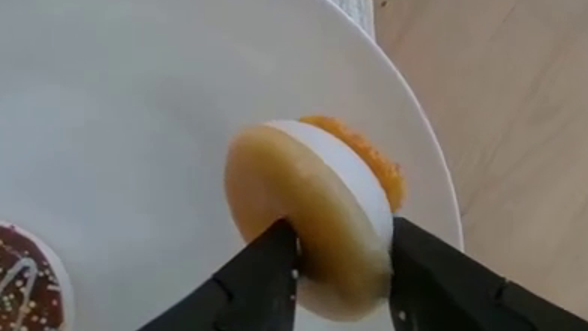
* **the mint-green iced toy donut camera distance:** Mint-green iced toy donut not visible.
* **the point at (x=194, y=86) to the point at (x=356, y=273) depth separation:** 36 millimeters.
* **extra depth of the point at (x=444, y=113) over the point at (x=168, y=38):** 38 millimeters.
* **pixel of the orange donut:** (x=323, y=216)
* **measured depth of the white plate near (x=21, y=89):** 115 millimeters.
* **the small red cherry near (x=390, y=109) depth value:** No small red cherry visible.
